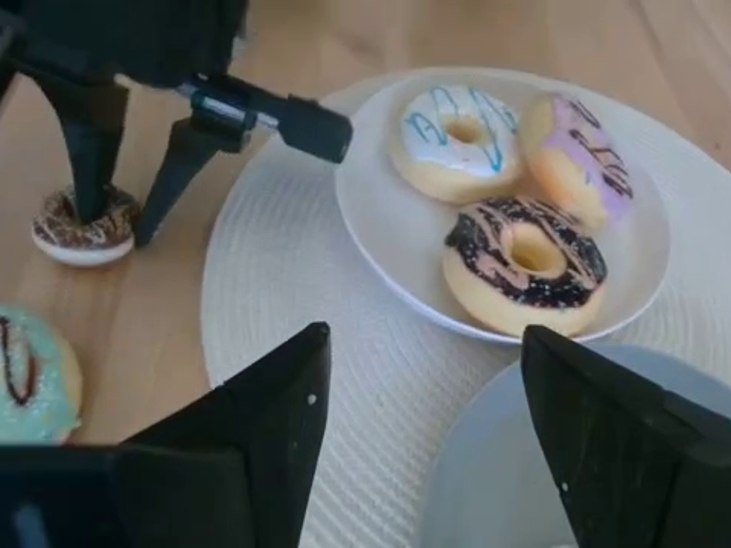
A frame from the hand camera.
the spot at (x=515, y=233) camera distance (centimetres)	24.8
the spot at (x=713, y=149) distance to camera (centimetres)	35.5
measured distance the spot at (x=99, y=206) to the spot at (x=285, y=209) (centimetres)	9.1
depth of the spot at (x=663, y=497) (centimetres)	6.0
